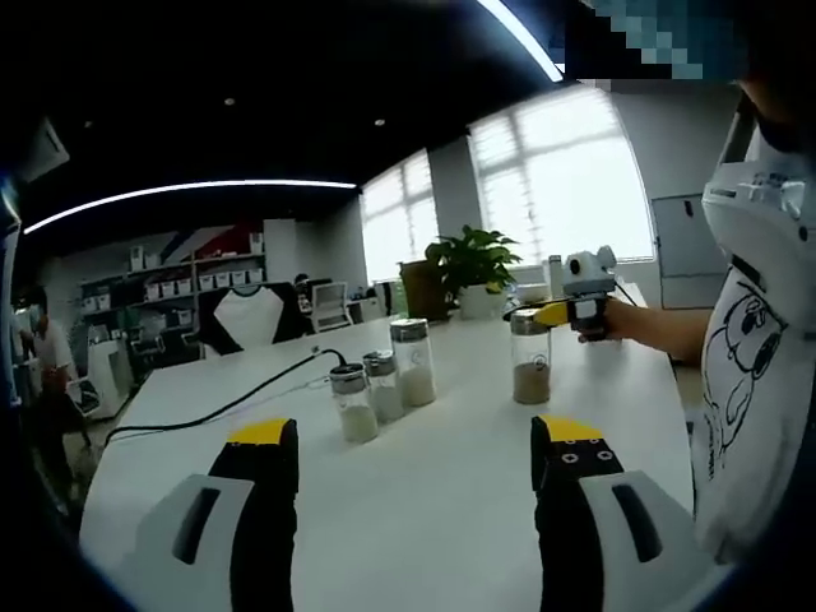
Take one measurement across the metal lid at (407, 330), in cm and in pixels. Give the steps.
Real size ≈ 5.1 cm
Opposite edges: (390, 330), (427, 330)
Apparent size = 427 − 390 = 37 px
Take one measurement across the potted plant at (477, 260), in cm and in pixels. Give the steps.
Real size ≈ 30.5 cm
Opposite edges: (462, 235), (501, 300)
Apparent size = √((501 − 462)² + (300 − 235)²) = 76 px
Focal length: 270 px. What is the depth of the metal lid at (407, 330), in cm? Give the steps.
Depth = focal length × real size / apparent size = 270 × 5.1 / 37 = 37.2 cm
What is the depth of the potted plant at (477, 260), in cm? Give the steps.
Depth = focal length × real size / apparent size = 270 × 30.5 / 76 = 108.4 cm
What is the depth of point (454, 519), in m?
0.156
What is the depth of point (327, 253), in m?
5.275
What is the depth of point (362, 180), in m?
4.154
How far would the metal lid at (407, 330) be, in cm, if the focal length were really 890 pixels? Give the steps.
Depth = focal length × real size / apparent size = 890 × 5.1 / 37 = 122.7 cm
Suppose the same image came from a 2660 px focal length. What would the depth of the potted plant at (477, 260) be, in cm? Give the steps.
Depth = focal length × real size / apparent size = 2660 × 30.5 / 76 = 1067.5 cm
